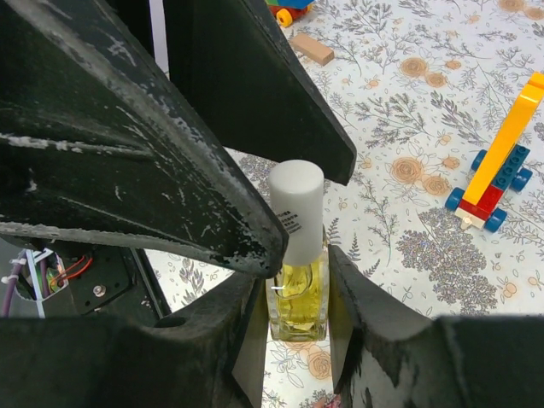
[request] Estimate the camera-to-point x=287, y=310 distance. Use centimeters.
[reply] 11.9 cm
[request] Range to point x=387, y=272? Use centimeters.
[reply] 40.3 cm
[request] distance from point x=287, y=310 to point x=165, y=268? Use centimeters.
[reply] 37.7 cm
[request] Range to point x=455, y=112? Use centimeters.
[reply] 48.2 cm
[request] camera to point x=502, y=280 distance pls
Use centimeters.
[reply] 37.1 cm
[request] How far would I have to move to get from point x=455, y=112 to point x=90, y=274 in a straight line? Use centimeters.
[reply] 51.9 cm
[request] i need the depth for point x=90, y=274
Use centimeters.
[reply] 47.5 cm
